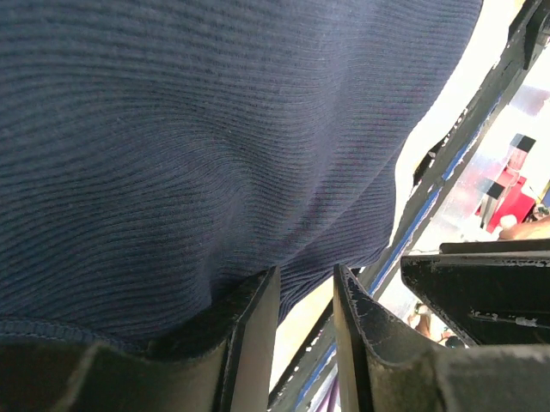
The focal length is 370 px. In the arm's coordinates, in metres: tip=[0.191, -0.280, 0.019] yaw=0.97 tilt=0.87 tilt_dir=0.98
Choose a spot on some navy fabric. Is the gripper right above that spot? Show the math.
Navy fabric: pixel (183, 129)
Where the gripper would land: (292, 259)
Offset right in the image ≈ -0.028 m
Offset up in the image ≈ 0.079 m
Image right, in the arm's axes = (cos(yaw), sin(yaw)) = (cos(0.97), sin(0.97)) = (0.565, 0.825)
Image up, in the arm's axes = (-sin(yaw), cos(yaw)) = (-0.825, 0.565)
Move = offset right × image right + offset up × image up = -0.028 × (0.565, 0.825) + 0.079 × (-0.825, 0.565) = (-0.081, 0.022) m
Target = tip + move = (0.191, -0.280) + (-0.081, 0.022) = (0.110, -0.258) m
Length of the move = √((-0.081)² + 0.022²) = 0.084 m
Lined up (within 0.02 m)? 0.084 ≥ 0.02, so no
